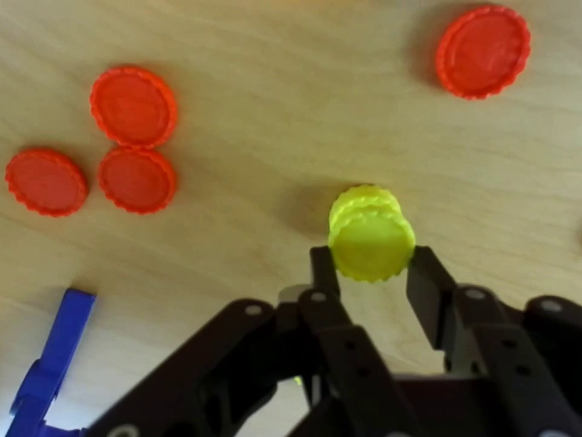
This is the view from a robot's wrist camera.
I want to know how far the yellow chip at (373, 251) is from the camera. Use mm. 159
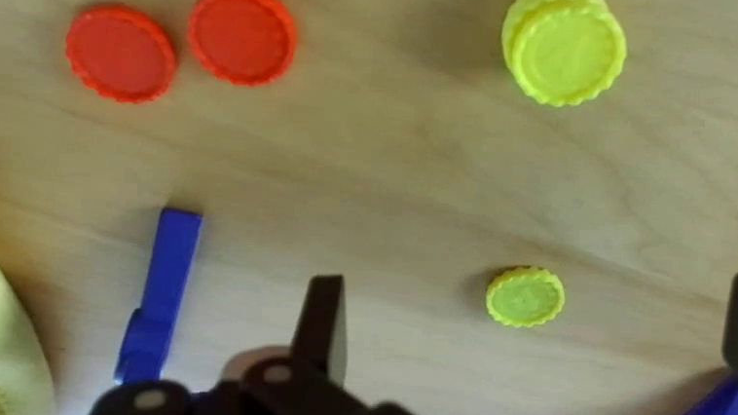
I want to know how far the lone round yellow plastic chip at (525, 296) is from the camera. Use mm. 292
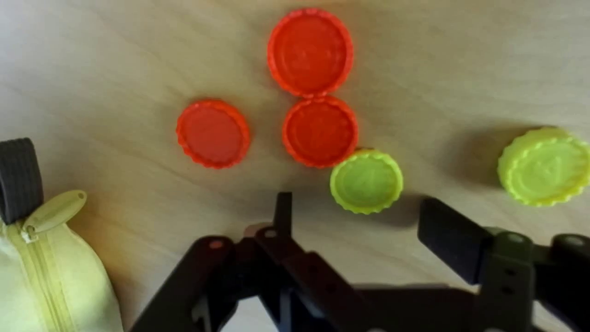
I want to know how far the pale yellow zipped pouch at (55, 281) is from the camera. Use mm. 169
